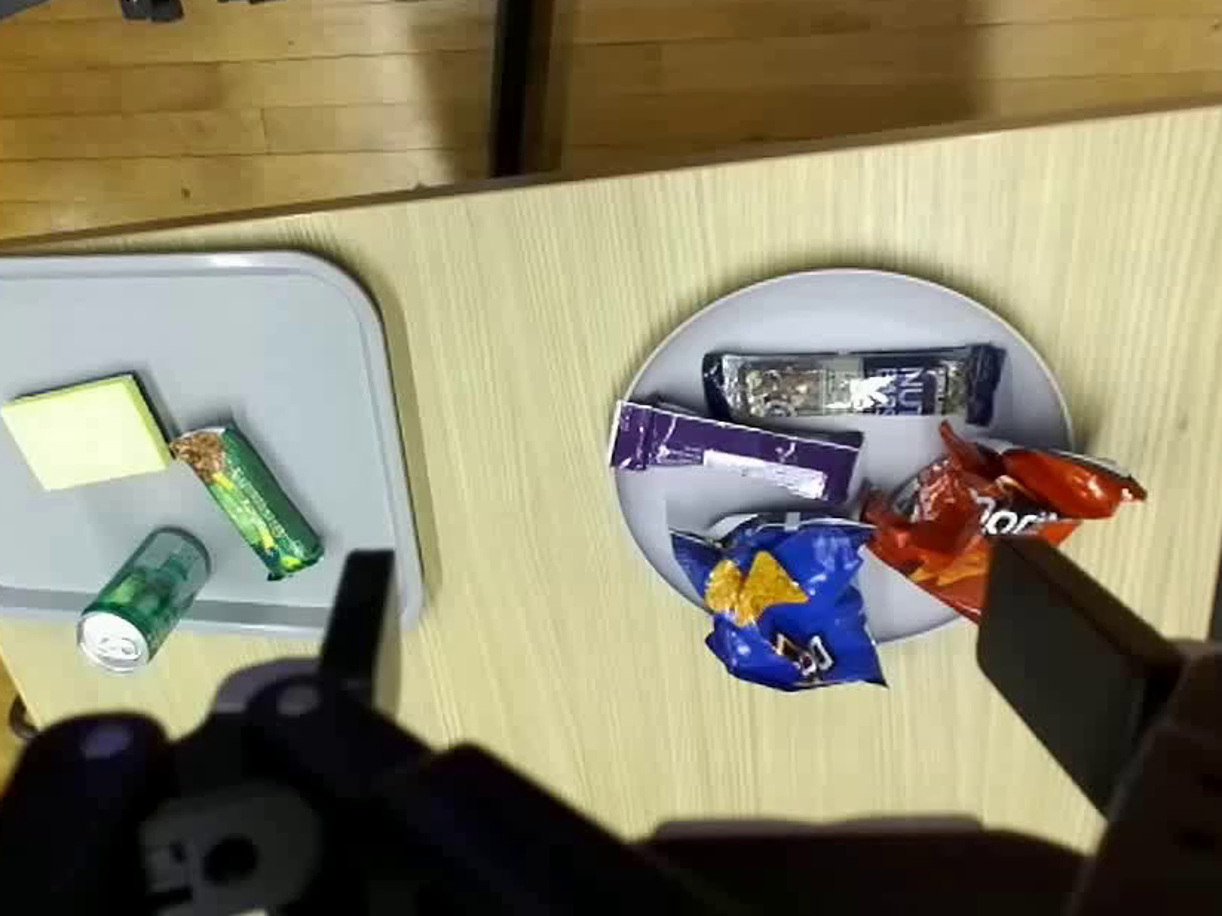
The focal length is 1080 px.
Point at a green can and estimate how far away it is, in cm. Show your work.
Pixel: (152, 590)
Edges: (95, 664), (189, 536)
Span in the image = sqrt((189 - 95)^2 + (664 - 536)^2) = 159 px
True span ≈ 11.3 cm
Distance from the camera = focal length * true span / span in the image = 1080 * 11.3 / 159 = 76.8 cm
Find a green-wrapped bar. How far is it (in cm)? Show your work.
Pixel: (217, 452)
Edges: (198, 431), (303, 567)
Span in the image = sqrt((303 - 198)^2 + (567 - 431)^2) = 172 px
True span ≈ 12.1 cm
Distance from the camera = focal length * true span / span in the image = 1080 * 12.1 / 172 = 76.0 cm
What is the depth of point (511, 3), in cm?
119.0
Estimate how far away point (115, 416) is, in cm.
74.7
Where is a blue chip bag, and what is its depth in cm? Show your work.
Pixel: (771, 575)
Edges: (770, 513), (784, 690)
Span in the image = sqrt((784 - 770)^2 + (690 - 513)^2) = 178 px
True span ≈ 11.5 cm
Distance from the camera = focal length * true span / span in the image = 1080 * 11.5 / 178 = 69.8 cm
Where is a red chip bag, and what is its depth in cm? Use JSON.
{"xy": [1002, 489], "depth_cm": 56.4}
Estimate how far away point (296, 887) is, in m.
0.109
